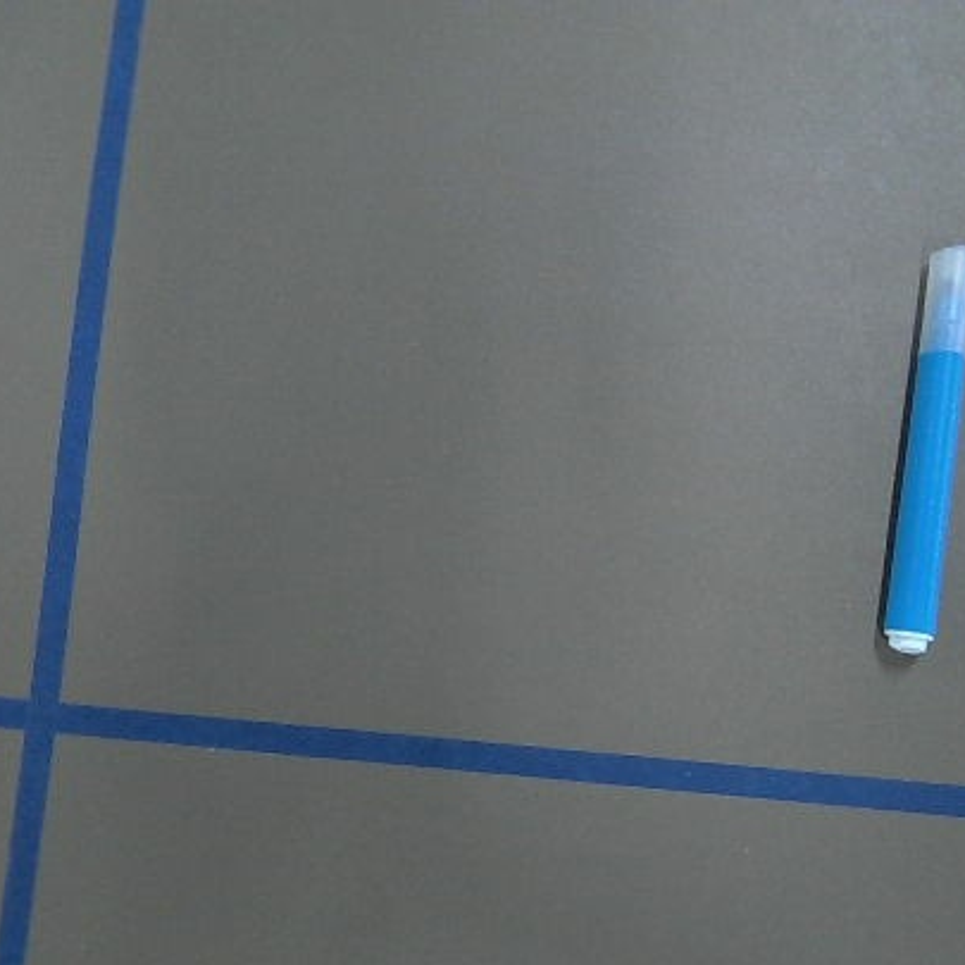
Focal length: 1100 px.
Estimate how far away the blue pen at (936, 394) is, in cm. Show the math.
Physical size ≈ 13.5 cm
Endpoints: (907, 654), (953, 246)
Size in pixels = √((953 − 907)² + (654 − 246)²) = 411 px
Distance from the camera = focal length × physical size ÷ size in pixels = 1100 × 13.5 ÷ 411 = 36.1 cm
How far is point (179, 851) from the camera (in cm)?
35.9
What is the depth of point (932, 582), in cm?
35.0
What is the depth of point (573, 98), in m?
0.38
